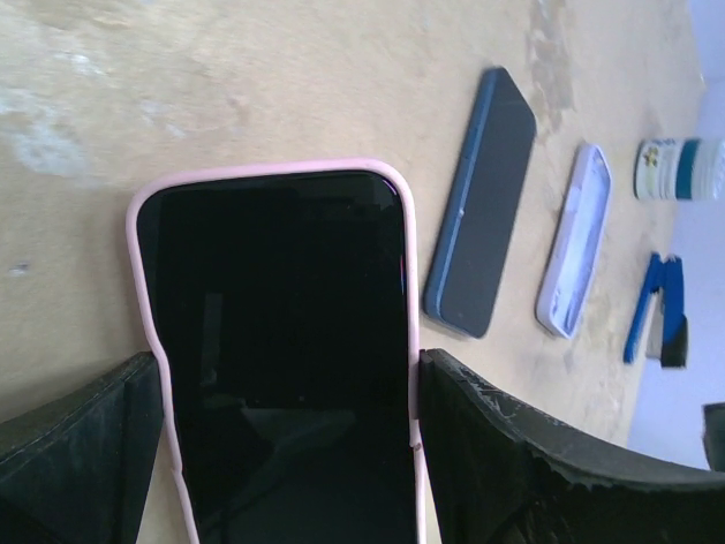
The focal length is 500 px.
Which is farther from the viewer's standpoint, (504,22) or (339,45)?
(504,22)

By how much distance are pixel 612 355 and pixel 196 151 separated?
58.0 centimetres

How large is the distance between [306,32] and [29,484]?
0.541 ft

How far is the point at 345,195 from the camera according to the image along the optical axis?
12.8 centimetres

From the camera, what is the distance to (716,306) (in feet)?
2.43

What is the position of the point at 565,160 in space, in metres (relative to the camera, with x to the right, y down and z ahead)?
(0.155, -0.085, 0.394)

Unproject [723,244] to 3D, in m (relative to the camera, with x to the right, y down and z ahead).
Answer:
(0.517, -0.039, 0.754)

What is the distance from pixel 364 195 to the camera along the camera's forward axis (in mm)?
127

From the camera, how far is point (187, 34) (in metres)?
0.14

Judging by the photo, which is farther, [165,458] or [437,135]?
[437,135]

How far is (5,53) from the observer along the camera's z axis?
10.9 centimetres

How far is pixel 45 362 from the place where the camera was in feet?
0.41

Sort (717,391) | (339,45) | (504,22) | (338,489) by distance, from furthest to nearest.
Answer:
(717,391) → (504,22) → (339,45) → (338,489)

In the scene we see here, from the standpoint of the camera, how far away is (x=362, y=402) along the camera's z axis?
14.2 centimetres

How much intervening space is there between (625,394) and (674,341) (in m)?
0.10

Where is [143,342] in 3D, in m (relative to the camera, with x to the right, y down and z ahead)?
(-0.067, 0.022, 0.146)

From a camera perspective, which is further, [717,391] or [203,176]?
[717,391]

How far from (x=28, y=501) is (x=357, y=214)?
0.09 meters

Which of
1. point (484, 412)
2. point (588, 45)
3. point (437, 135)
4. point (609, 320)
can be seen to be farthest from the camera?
point (609, 320)

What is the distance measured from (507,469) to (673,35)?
69.1 centimetres

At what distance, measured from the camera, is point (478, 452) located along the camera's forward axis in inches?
3.64

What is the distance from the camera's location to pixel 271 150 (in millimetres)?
174

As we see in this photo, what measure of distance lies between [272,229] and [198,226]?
0.02 m
